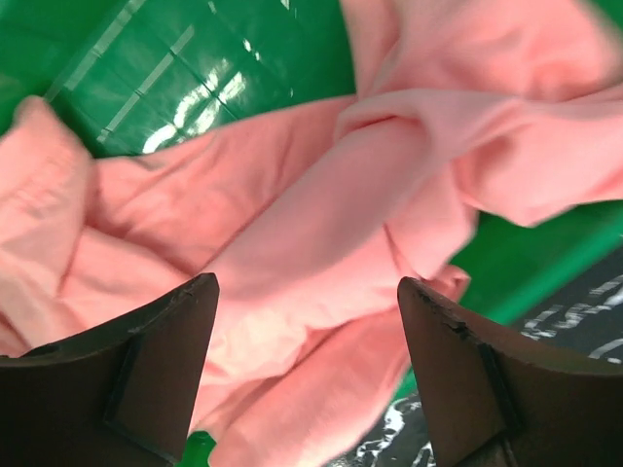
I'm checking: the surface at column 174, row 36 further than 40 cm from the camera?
No

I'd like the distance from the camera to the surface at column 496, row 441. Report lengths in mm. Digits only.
74

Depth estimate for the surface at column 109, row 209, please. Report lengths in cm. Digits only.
19.8

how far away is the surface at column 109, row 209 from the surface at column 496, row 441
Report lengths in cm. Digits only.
19.7

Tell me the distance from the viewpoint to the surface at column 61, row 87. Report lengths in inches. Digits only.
7.3

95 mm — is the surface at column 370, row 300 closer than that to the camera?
No

